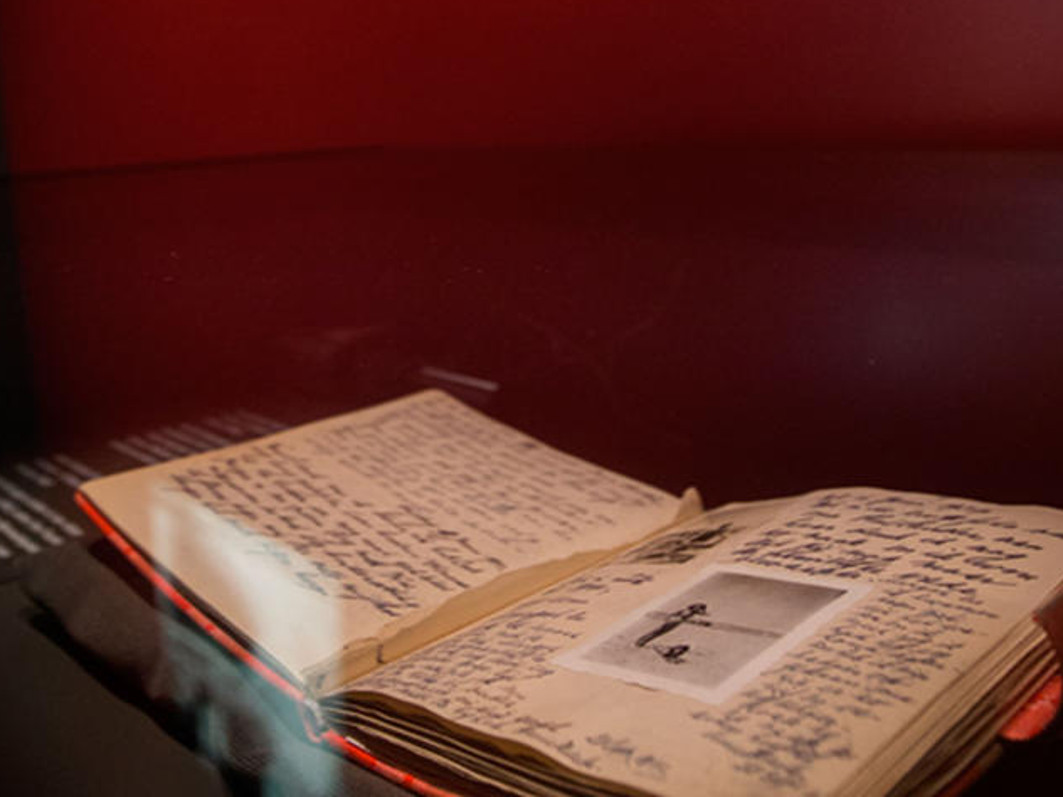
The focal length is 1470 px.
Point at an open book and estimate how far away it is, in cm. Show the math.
Position in the image: (626, 636)
Edge pixels: (79, 501), (1038, 703)
Apparent size = √((1038 − 79)² + (703 − 501)²) = 980 px
Actual size ≈ 22.0 cm
Depth = focal length × actual size ÷ apparent size = 1470 × 22.0 ÷ 980 = 33.0 cm
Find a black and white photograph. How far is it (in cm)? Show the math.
Position in the image: (713, 631)
Edge pixels: (555, 661), (865, 587)
Apparent size = √((865 − 555)² + (661 − 587)²) = 319 px
Actual size ≈ 7.0 cm
Depth = focal length × actual size ÷ apparent size = 1470 × 7.0 ÷ 319 = 32.3 cm
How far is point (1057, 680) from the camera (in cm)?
30.4
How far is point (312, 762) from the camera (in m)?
0.327
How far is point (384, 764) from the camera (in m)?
0.320
